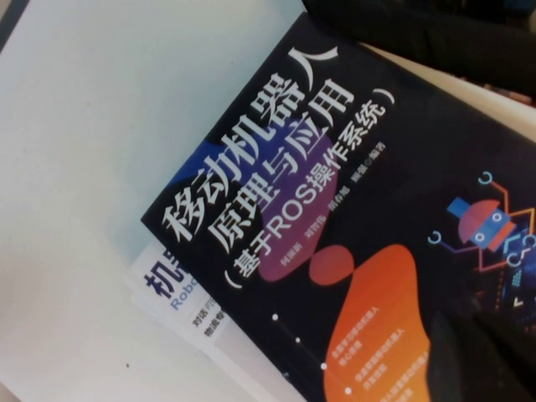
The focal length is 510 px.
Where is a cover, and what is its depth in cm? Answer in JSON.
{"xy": [350, 204], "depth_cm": 28.6}
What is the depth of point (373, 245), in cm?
27.5
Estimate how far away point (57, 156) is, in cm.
47.6
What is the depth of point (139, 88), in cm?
45.9
